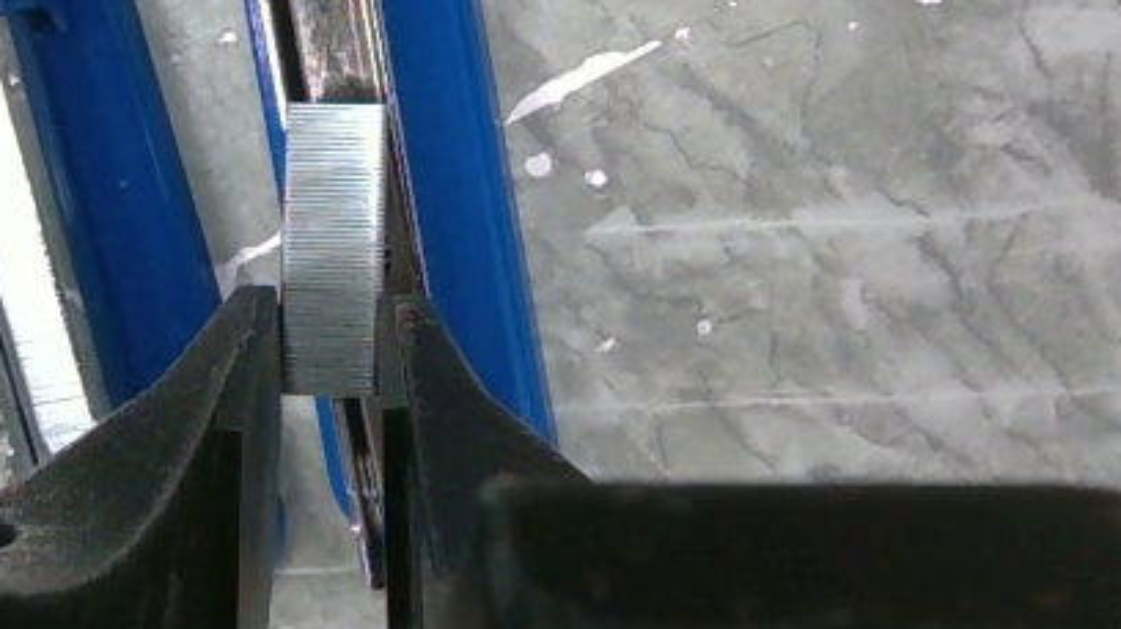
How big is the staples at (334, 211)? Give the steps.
True size ≈ 3.7 cm
Endpoints: (329, 395), (337, 102)
Size in pixels = √((337 − 329)² + (395 − 102)²) = 293 px
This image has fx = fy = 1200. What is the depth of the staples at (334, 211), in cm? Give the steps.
Distance = focal length × true size ÷ size in pixels = 1200 × 3.7 ÷ 293 = 15.2 cm
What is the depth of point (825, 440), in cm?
18.5
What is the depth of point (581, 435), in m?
0.191
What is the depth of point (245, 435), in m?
0.097
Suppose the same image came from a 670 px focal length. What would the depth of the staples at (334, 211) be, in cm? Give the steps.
Distance = focal length × true size ÷ size in pixels = 670 × 3.7 ÷ 293 = 8.5 cm
